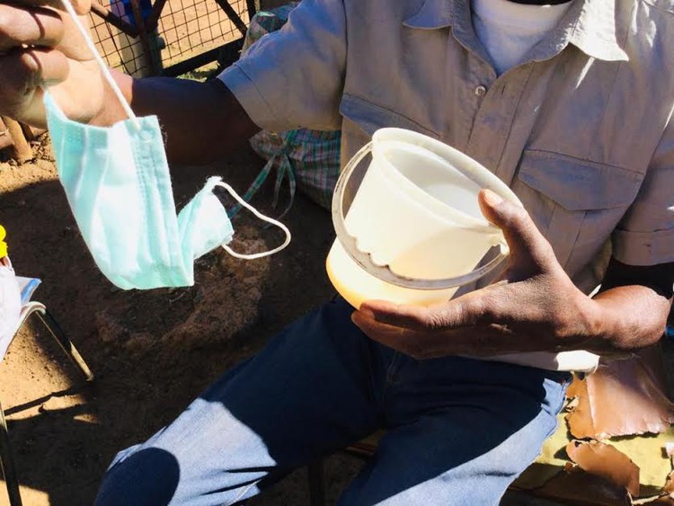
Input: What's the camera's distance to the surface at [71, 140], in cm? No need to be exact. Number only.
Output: 68
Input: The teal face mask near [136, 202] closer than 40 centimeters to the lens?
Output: nope
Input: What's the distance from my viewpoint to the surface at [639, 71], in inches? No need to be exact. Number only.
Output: 31
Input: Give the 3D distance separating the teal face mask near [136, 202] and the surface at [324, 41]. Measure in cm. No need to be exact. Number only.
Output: 25
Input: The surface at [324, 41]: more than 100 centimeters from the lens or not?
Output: nope
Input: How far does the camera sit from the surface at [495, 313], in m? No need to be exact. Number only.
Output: 0.71
